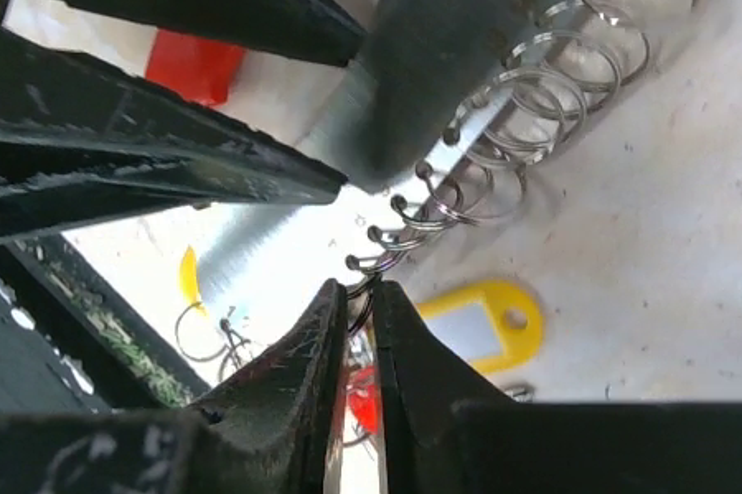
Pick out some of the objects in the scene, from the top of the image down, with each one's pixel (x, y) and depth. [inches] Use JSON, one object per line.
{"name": "metal key ring", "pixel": [609, 88], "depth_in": 5.2}
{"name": "metal key ring", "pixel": [572, 121], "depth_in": 5.3}
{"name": "metal key ring", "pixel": [513, 150], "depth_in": 5.6}
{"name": "metal key ring", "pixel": [399, 205], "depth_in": 6.1}
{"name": "metal key ring", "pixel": [391, 241], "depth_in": 6.3}
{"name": "metal key ring", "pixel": [383, 262], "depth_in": 6.4}
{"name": "yellow key tag", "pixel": [187, 275], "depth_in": 7.8}
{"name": "yellow key tag", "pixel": [493, 325], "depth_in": 6.1}

